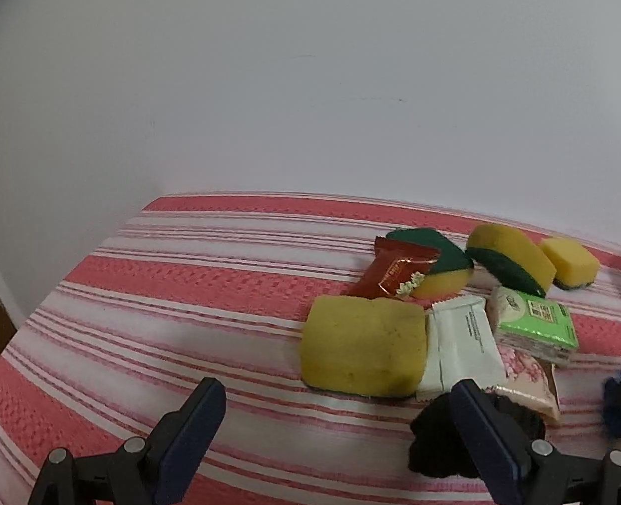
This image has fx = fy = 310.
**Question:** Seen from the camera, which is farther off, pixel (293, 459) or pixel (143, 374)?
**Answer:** Pixel (143, 374)

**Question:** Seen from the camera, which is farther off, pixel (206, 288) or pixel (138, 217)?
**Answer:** Pixel (138, 217)

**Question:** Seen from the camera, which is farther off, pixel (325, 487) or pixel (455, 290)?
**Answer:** Pixel (455, 290)

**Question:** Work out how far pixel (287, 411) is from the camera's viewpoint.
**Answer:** 154 millimetres

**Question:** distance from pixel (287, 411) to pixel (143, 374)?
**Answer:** 104 millimetres

